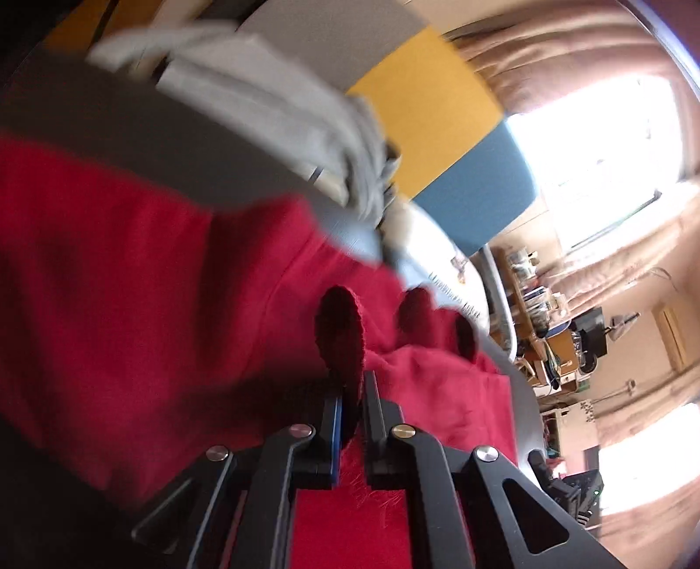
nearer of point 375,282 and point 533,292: point 375,282
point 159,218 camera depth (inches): 4.5
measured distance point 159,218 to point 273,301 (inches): 3.2
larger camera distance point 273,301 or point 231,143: point 231,143
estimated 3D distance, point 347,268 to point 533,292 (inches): 54.2
